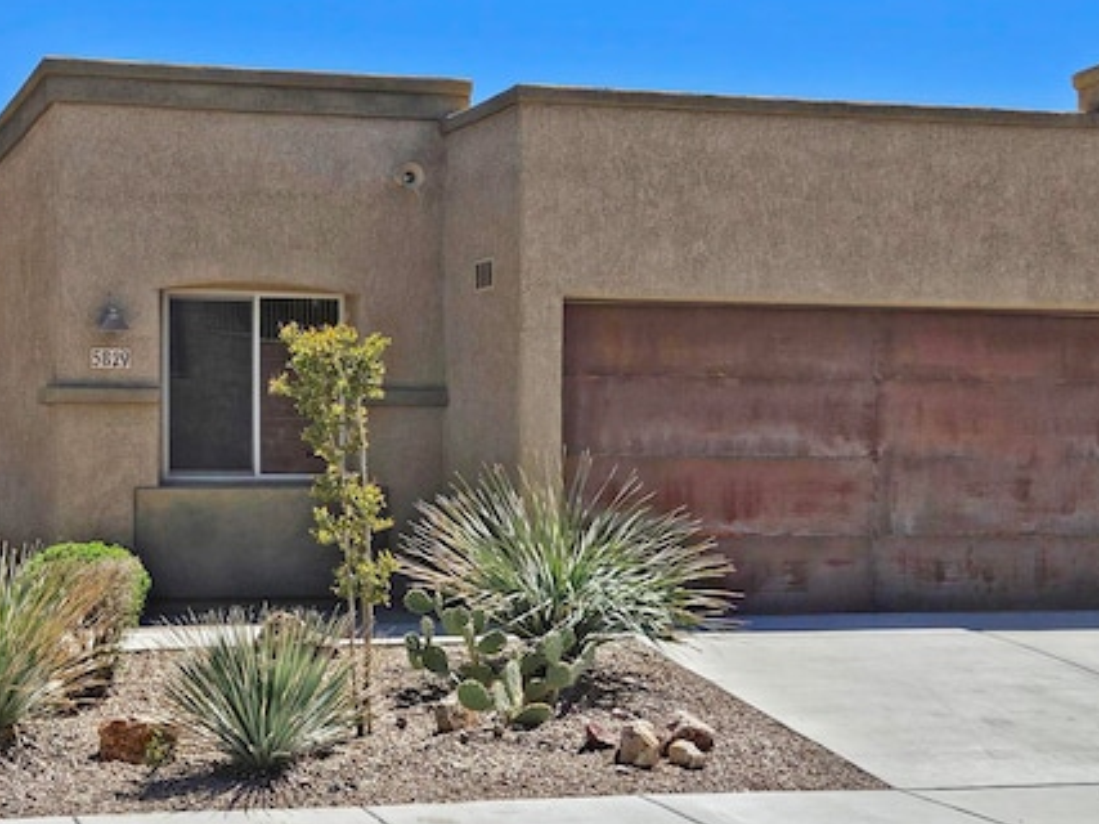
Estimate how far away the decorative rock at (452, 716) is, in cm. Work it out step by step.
Opposite edges: (431, 714), (477, 715)
Real span ≈ 28.0 cm
Span in the image = √((477 − 431)² + (715 − 714)²) = 46 px
Focal length ≈ 1920 px
Depth = focal length × real span / span in the image = 1920 × 28.0 / 46 = 1168.7 cm
